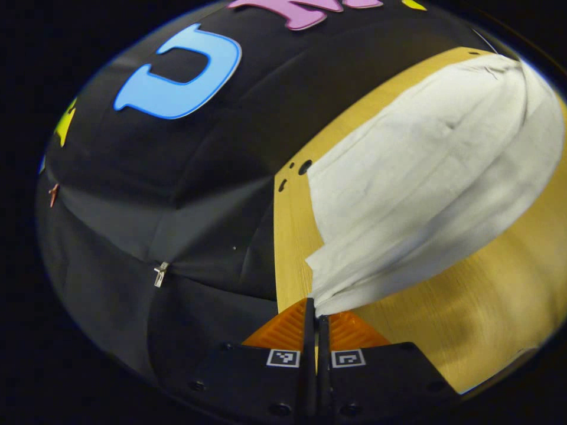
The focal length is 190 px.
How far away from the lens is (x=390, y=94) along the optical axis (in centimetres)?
34.9

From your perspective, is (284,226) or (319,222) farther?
(284,226)

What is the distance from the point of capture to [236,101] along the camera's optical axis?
0.400 m

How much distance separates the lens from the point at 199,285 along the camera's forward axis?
2.021ft

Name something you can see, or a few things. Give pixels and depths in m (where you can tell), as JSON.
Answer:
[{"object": "booth wall", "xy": [188, 195], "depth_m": 0.618}, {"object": "trousers", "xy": [430, 171]}, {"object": "table", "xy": [507, 295]}]

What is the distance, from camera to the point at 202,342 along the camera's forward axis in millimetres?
545

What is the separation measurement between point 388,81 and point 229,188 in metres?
0.680

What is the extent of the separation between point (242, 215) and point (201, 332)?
22.28 inches

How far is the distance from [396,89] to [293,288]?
0.602 metres

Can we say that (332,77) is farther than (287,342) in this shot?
Yes

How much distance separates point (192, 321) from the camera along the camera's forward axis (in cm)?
56.0

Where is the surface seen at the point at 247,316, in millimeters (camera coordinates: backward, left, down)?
(-623, 157, 447)

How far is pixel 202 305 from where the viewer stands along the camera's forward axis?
0.595 meters

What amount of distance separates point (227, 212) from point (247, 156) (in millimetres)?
243

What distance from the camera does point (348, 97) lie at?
44.1 centimetres

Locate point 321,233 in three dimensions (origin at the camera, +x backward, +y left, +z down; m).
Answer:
(-0.310, -0.062, 0.040)

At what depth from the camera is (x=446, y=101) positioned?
18.0 centimetres

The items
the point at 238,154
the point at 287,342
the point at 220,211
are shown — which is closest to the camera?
the point at 287,342
